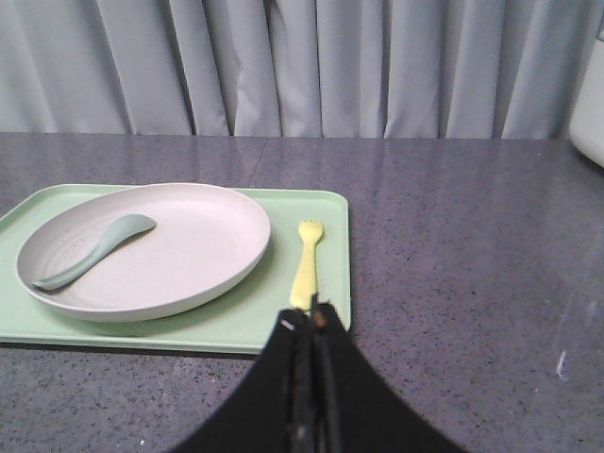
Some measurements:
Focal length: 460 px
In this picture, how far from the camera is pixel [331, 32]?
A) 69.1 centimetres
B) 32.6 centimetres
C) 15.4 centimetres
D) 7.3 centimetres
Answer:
A) 69.1 centimetres
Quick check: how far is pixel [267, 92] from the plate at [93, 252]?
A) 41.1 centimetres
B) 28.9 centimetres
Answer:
A) 41.1 centimetres
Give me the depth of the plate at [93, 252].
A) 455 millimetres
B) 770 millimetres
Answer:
A) 455 millimetres
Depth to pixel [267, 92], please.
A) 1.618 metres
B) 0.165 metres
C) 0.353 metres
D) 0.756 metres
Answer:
D) 0.756 metres
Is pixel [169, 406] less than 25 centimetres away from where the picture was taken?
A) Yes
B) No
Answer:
B) No
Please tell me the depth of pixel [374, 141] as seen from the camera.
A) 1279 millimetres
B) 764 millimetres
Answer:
B) 764 millimetres
